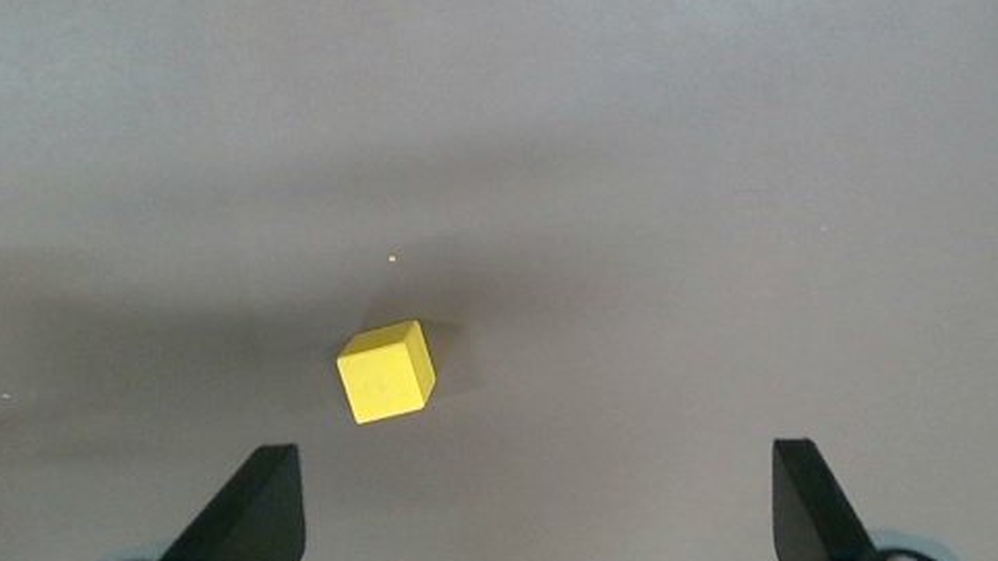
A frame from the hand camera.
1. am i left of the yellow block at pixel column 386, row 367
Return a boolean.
false
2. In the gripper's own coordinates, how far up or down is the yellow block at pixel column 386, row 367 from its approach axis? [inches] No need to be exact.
down: 5 inches
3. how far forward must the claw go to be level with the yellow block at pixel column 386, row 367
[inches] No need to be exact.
approximately 14 inches
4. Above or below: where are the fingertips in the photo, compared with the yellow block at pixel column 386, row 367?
below
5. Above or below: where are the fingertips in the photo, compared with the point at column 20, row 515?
above
